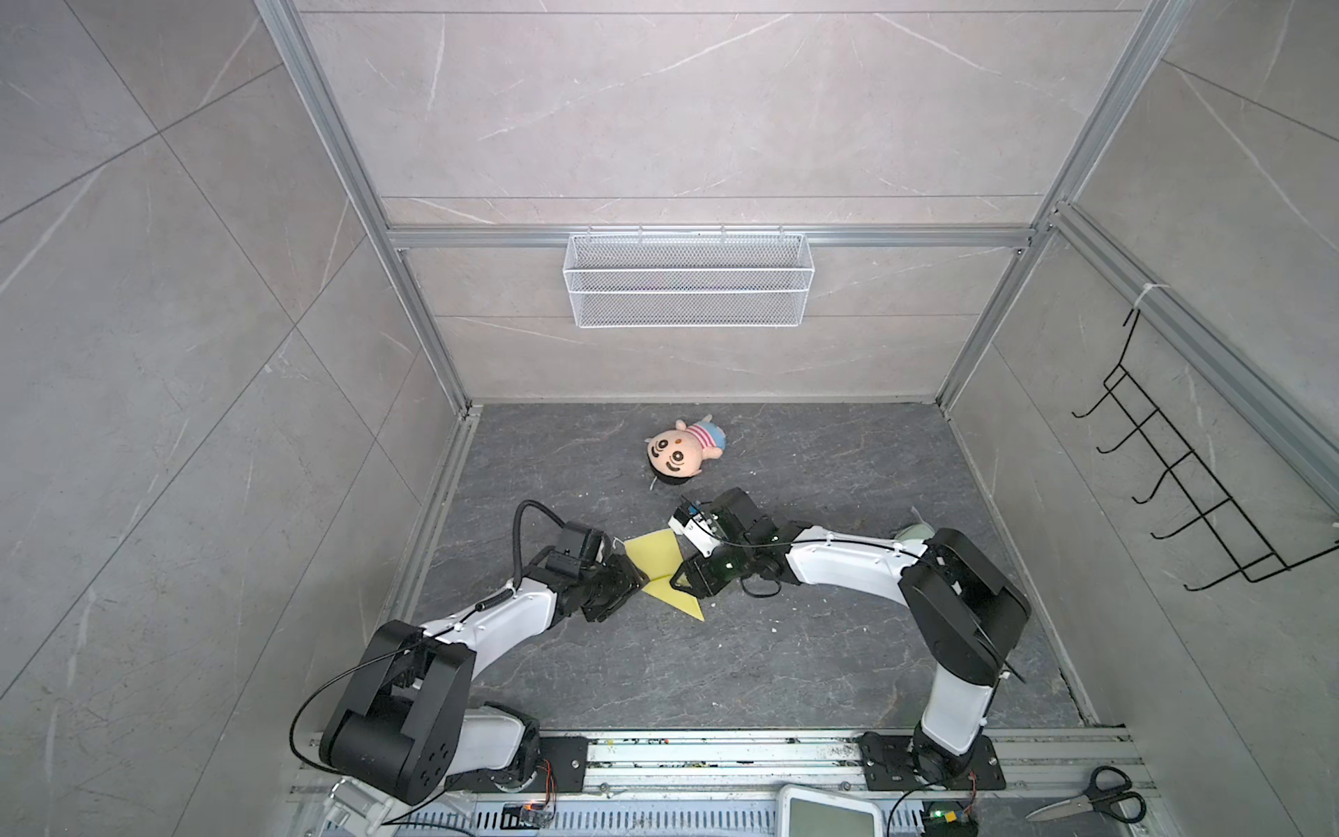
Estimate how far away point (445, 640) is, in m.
0.469
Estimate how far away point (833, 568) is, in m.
0.611
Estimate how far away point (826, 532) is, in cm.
65.2
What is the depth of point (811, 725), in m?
0.787
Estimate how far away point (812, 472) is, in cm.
110.3
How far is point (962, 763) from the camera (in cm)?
62.7
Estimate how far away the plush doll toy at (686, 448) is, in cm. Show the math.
Endpoints: (650, 468), (723, 428)
Actual size: about 18.3 cm
Apparent size = sqrt((723 - 650)^2 + (468 - 428)^2) = 83 px
Focal length: about 510 px
Distance from the camera = focal length * actual size / apparent size = 510 * 18.3 / 83 = 112.4 cm
